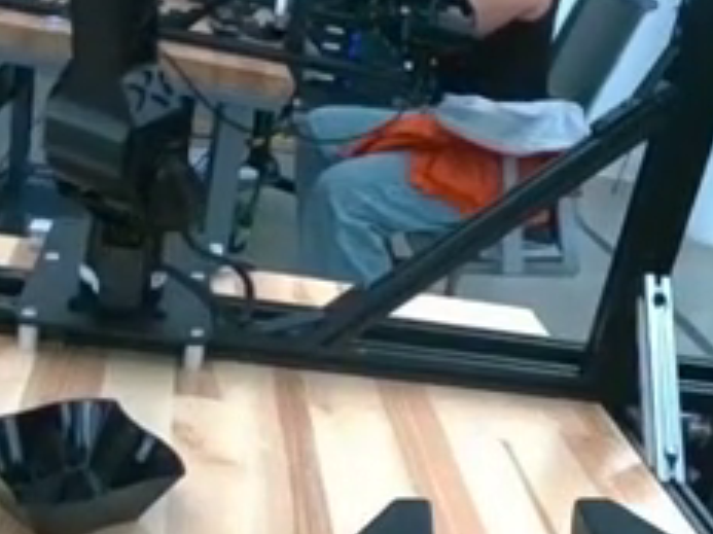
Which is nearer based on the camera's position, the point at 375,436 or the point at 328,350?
the point at 375,436

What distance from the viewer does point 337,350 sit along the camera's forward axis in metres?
0.722

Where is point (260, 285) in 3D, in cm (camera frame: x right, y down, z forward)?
(-7.9, 1.8, 85.3)

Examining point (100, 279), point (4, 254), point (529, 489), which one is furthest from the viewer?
point (4, 254)

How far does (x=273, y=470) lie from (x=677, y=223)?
34.1 centimetres

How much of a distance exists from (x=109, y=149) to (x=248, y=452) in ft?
0.661

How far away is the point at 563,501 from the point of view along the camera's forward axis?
0.602m

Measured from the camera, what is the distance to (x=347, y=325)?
717 mm

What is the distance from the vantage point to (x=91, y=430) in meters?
0.533

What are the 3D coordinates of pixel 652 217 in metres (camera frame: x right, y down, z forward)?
(0.211, -0.034, 0.708)

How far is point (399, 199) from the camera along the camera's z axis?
1915mm

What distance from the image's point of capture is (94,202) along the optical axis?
0.661 meters

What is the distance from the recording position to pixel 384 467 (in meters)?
0.606

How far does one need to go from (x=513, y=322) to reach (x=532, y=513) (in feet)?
0.991

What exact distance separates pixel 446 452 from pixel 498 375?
0.401 feet

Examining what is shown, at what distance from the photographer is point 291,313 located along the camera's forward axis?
0.757 meters

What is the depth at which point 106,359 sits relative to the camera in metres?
0.676

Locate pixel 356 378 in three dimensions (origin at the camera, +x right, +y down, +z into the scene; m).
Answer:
(0.001, 0.081, 0.722)

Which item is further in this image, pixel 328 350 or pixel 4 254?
pixel 4 254

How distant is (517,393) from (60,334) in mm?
329

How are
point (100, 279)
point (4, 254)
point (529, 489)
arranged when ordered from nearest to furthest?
point (529, 489) → point (100, 279) → point (4, 254)

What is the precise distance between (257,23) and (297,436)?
6.196 ft
